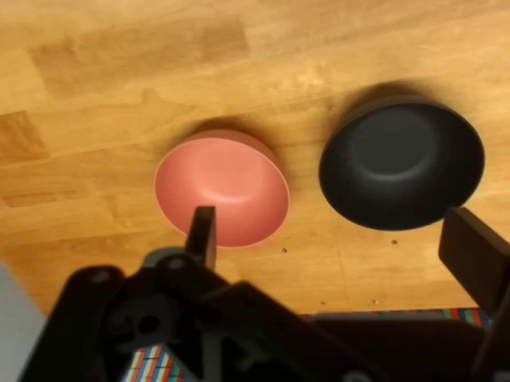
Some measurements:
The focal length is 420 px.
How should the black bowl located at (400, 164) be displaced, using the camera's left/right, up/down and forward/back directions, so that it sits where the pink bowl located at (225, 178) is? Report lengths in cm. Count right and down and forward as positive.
-22.0, 1.8, 5.2
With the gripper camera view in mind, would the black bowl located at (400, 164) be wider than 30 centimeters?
no
